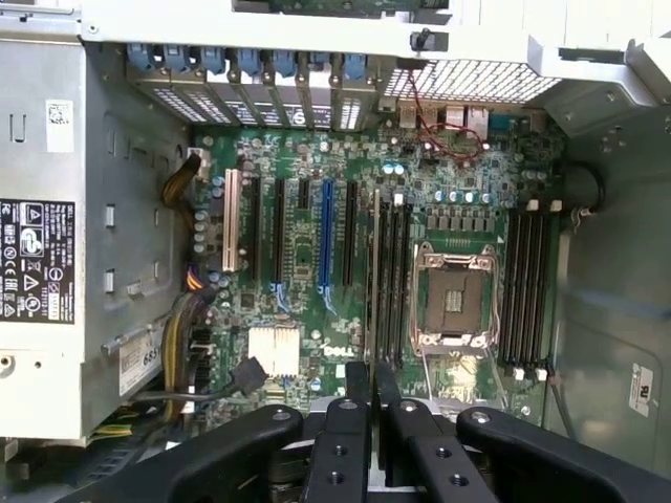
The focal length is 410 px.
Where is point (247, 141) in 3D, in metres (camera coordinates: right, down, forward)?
(-0.075, -0.099, 0.357)

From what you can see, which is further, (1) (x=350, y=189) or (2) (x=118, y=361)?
(1) (x=350, y=189)

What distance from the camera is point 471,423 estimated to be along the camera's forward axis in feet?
0.324

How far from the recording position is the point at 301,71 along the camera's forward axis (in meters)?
0.246

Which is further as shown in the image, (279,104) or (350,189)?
(350,189)

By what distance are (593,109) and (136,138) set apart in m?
0.297

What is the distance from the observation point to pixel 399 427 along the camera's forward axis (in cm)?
9.9

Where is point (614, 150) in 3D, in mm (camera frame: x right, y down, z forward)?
(207, -78, 301)

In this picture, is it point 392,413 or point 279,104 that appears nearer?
point 392,413

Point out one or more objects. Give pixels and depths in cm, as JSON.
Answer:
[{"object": "motherboard", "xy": [346, 262], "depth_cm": 36.1}]

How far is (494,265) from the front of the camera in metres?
0.367

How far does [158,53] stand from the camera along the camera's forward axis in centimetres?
23.9

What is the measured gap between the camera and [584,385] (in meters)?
0.333

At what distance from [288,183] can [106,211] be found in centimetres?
15.8

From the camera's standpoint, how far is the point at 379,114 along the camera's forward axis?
0.346 meters

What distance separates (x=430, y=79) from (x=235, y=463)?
24.1 centimetres

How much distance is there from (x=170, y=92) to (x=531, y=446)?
0.278 m

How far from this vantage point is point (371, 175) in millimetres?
361
